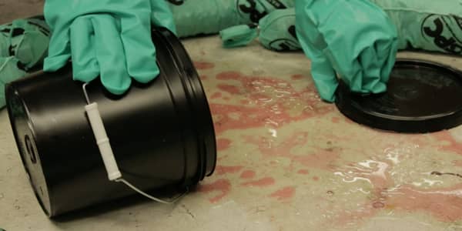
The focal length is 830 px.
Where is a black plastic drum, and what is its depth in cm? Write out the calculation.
Position in the image: (132, 129)
Endpoints: (18, 148), (211, 117)
Size in pixels = √((211 - 18)² + (148 - 117)²) = 195 px
Actual size ≈ 22.0 cm
Distance = focal length × actual size / size in pixels = 830 × 22.0 / 195 = 93.6 cm
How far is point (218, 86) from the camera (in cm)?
128.1
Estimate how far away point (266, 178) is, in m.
1.05
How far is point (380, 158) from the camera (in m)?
1.07
